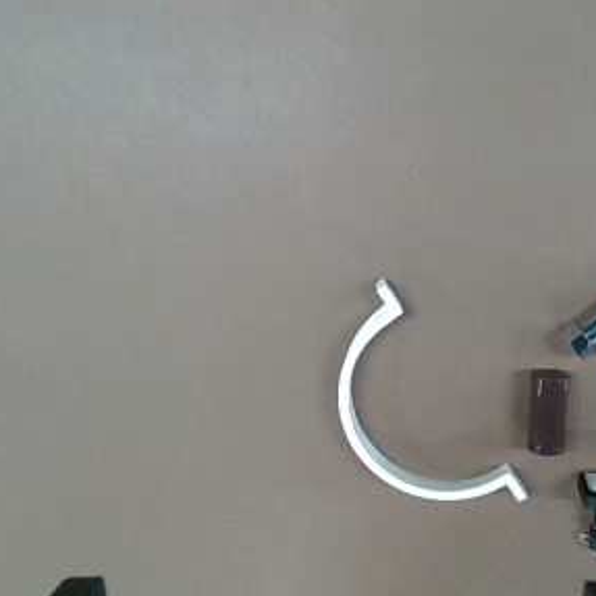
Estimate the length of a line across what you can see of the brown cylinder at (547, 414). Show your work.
Actual size ≈ 6.5 cm
Opposite edges: (546, 455), (550, 370)
Size in the image = √((550 - 546)² + (455 - 370)²) = 85 px
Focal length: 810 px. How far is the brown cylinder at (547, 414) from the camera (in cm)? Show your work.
Depth = focal length × actual size / size in the image = 810 × 6.5 / 85 = 61.9 cm
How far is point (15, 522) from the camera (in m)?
0.665
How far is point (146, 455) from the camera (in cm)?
64.8
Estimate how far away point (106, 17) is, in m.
0.585
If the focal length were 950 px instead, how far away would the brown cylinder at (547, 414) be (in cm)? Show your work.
Depth = focal length × actual size / size in the image = 950 × 6.5 / 85 = 72.6 cm
